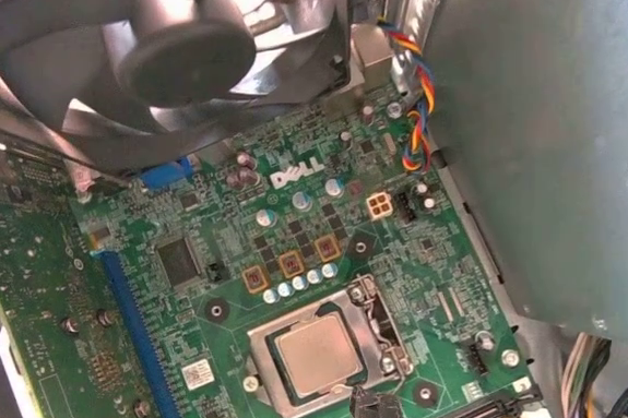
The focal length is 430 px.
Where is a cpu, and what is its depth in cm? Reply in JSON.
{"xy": [316, 354], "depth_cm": 19.8}
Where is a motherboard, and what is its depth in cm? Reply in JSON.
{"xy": [217, 279], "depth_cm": 20.6}
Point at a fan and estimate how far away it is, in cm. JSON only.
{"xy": [174, 51], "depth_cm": 10.4}
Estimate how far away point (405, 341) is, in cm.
20.5
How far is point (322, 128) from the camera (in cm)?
21.5
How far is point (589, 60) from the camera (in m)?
0.095
